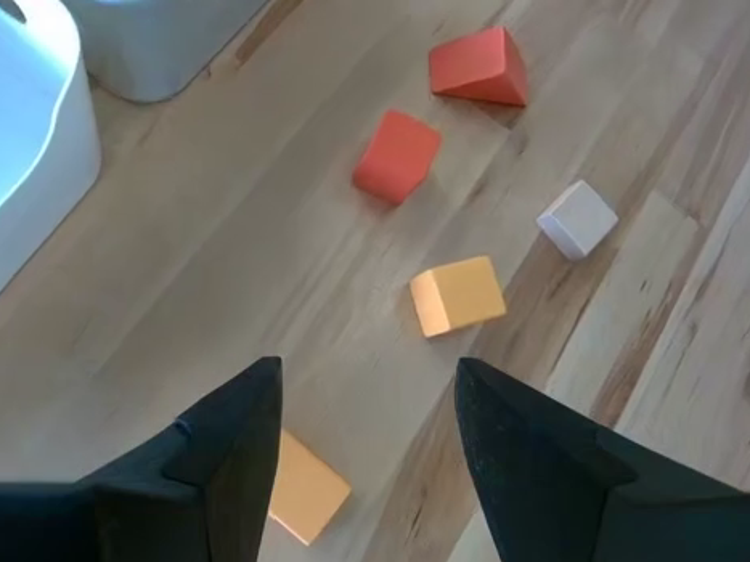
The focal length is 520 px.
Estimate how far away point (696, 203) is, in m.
0.311
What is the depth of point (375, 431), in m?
0.246
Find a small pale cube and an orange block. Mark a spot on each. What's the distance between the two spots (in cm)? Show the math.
Small pale cube: pixel (577, 217), depth ≈ 27.4 cm
Orange block: pixel (301, 485), depth ≈ 22.0 cm
Offset in the image plane ≈ 18.8 cm
Depth offset = 27.4 − 22.0 = 5.4 cm
Total distance = √(offset in the image plane² + depth offset²) = √(18.8² + 5.4²) = 19.6 cm
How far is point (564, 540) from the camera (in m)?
0.067
